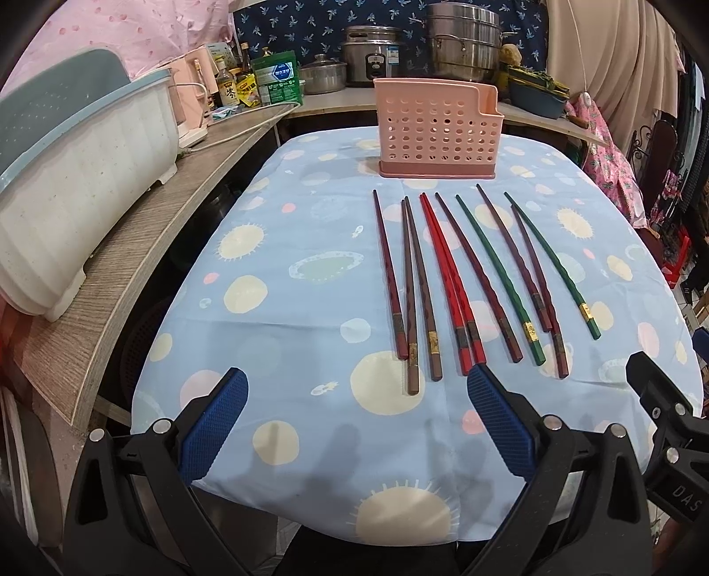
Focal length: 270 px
Which has the larger depth value, the spot at pixel (502, 102) or the spot at pixel (305, 350)? Reply in plain English. The farther one is the spot at pixel (502, 102).
Is the spot at pixel (510, 120) nearer the camera than the spot at pixel (397, 485) is? True or false? false
How much farther off is the spot at pixel (437, 84) than the spot at pixel (466, 345)? Reply in plain English. The spot at pixel (437, 84) sits 6.6 cm further back.
What is the Euclidean distance between the spot at pixel (510, 120) and the spot at pixel (437, 84)? Reply in plain English. I'd say 54.8 cm.
How far does the spot at pixel (305, 350) sit from the spot at pixel (397, 485)? Reply in plain English. About 12.6 cm, straight-line.
